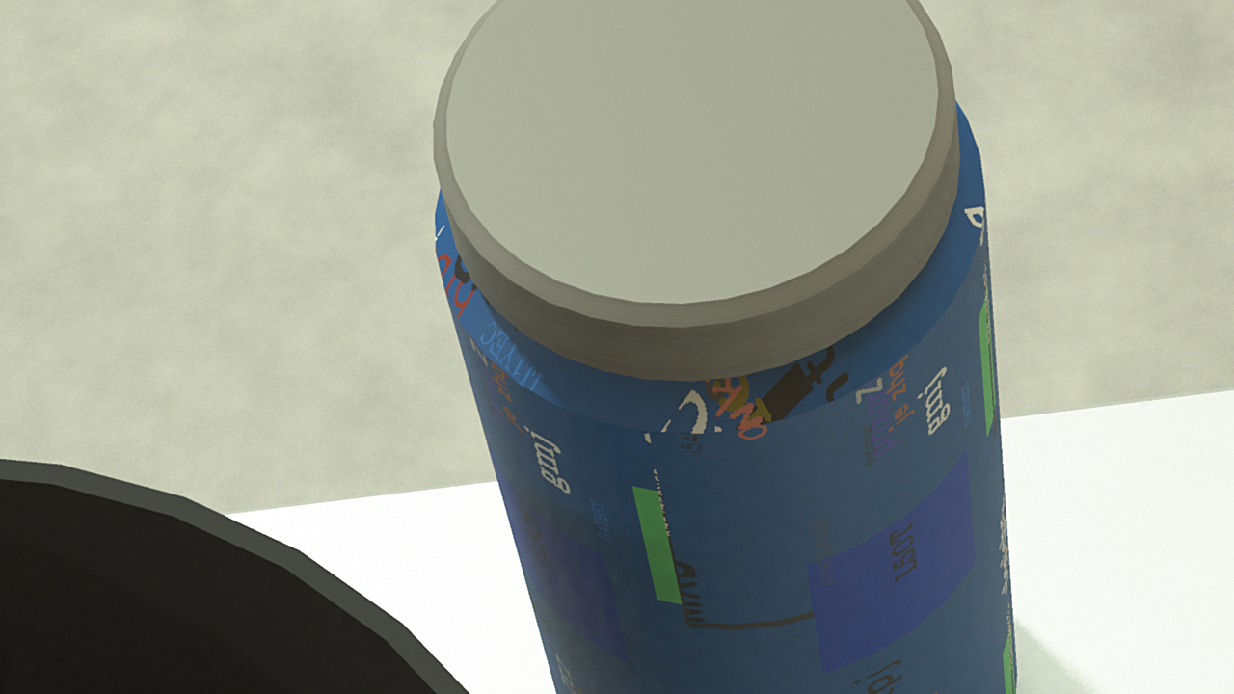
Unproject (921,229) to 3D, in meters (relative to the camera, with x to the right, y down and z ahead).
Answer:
(0.036, -0.014, 0.428)

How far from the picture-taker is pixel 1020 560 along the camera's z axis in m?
0.563

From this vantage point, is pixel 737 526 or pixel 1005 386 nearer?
pixel 737 526

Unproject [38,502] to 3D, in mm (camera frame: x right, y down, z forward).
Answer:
(-73, 20, 457)

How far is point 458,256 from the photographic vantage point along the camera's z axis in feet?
1.473

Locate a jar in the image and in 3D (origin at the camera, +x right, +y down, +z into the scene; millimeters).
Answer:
(732, 342), at (13, -1, 422)

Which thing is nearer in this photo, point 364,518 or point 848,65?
point 848,65

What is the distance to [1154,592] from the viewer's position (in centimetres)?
55.7

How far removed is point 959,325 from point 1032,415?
136 millimetres

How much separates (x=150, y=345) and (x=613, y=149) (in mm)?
1164

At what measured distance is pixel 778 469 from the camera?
0.440m

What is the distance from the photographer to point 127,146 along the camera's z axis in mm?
1646

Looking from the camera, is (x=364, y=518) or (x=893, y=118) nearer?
(x=893, y=118)

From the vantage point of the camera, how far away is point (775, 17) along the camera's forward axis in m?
0.442

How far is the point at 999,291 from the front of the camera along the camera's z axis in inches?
60.62

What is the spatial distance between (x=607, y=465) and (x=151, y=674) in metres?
0.081

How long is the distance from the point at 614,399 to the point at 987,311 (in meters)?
0.055

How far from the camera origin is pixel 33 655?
490mm
